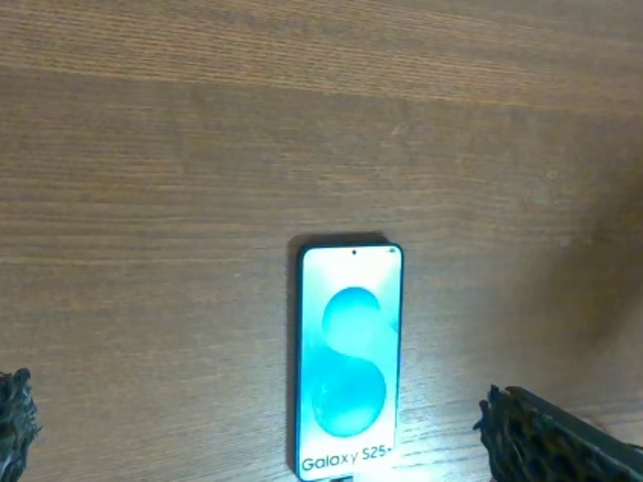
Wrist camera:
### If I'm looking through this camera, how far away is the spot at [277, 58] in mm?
300

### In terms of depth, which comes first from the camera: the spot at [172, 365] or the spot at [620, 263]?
spot at [172, 365]

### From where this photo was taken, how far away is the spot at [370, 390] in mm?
340

